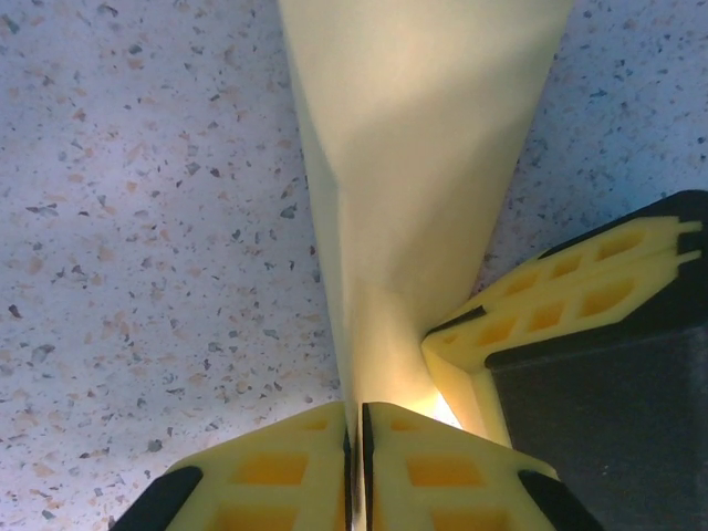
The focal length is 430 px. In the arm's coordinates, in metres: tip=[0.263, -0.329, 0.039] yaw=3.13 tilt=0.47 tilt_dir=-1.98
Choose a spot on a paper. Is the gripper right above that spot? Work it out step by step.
Paper: at (416, 91)
Where the gripper would land: (342, 386)
Error right in the image ~ 0.020 m
Error up in the image ~ 0.079 m
Image right, in the arm's axes = (cos(yaw), sin(yaw)) = (cos(3.13), sin(3.13)) = (-1.000, 0.012)
Image up, in the arm's axes = (-sin(yaw), cos(yaw)) = (-0.012, -1.000)
Move = error right * image right + error up * image up = 0.020 * (-1.000, 0.012) + 0.079 * (-0.012, -1.000) = (-0.021, -0.079) m
New position = tip + move = (0.263, -0.329) + (-0.021, -0.079) = (0.242, -0.408) m
Distance to move = sqrt((-0.021)**2 + (-0.079)**2) = 0.082 m
Lined up (within 0.02 m)? 0.082 >= 0.02, so no
